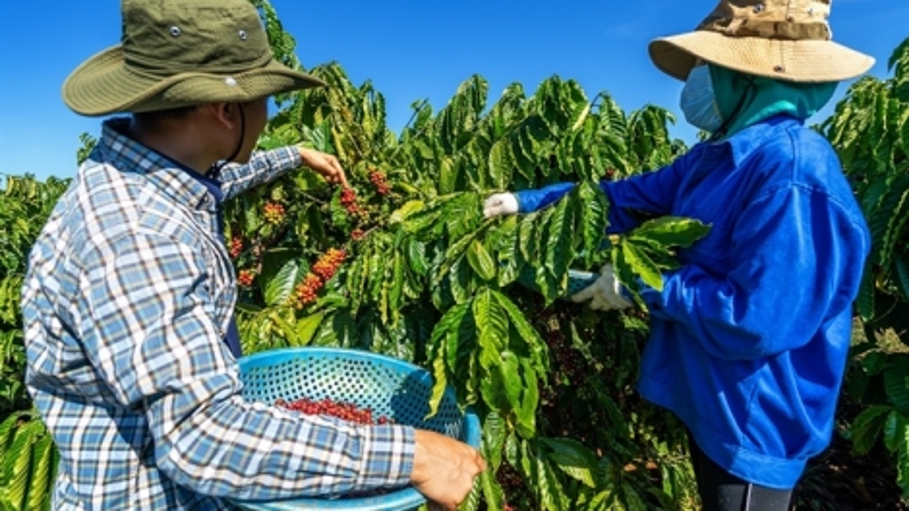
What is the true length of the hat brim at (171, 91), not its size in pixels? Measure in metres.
0.39 m
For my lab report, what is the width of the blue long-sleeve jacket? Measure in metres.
0.63 m
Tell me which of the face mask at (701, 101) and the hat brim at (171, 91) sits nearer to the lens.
the hat brim
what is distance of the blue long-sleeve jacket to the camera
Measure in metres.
1.86 m
